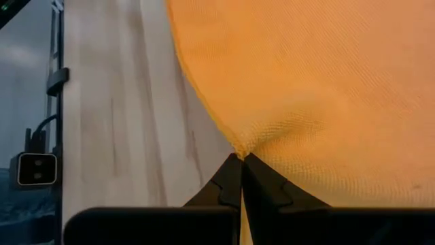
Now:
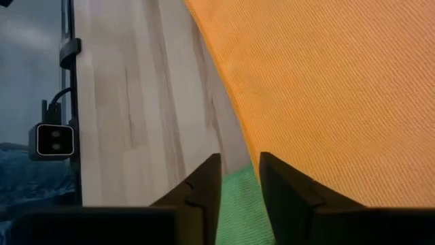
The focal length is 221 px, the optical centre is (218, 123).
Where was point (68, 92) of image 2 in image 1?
[54, 120]
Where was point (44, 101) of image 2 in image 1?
[28, 130]
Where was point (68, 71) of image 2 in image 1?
[54, 98]
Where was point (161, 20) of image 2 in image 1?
[146, 55]
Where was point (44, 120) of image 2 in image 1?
[27, 149]
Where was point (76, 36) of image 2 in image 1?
[65, 65]
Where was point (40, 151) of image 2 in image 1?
[20, 181]
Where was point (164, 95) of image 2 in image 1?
[148, 126]
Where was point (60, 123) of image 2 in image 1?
[44, 151]
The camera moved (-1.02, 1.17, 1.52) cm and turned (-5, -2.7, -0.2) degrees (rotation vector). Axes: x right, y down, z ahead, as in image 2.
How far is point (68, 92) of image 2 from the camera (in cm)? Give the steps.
Same point in image 1: (54, 120)
Lens distortion: small
Corrected for the turn = (54, 120) rotated by (5, 2.7, 0.2) degrees = (69, 101)
Disparity in y = 101 − 92 = 9 px, too small to triangulate
Depth by eye ≈ 35.5 cm
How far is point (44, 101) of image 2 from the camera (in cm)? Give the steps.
Same point in image 1: (28, 130)
Lens distortion: small
Corrected for the turn = (28, 130) rotated by (5, 2.7, 0.2) degrees = (45, 110)
Disparity in y = 110 − 101 = 9 px, too small to triangulate
Depth by eye ≈ 31.2 cm
